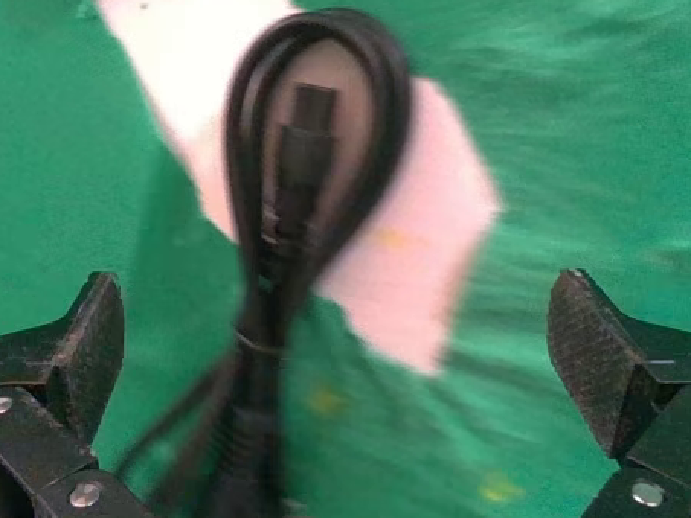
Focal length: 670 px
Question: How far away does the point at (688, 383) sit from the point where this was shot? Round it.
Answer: 12 centimeters

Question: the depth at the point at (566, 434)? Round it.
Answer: 23 centimeters

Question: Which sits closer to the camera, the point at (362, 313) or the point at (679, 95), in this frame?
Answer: the point at (679, 95)

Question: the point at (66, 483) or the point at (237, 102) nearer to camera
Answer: the point at (66, 483)

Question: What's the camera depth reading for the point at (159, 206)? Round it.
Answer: 24 centimeters

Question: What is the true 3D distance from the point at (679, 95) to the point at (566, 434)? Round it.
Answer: 11 centimeters

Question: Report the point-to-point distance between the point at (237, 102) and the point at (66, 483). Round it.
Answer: 15 centimeters

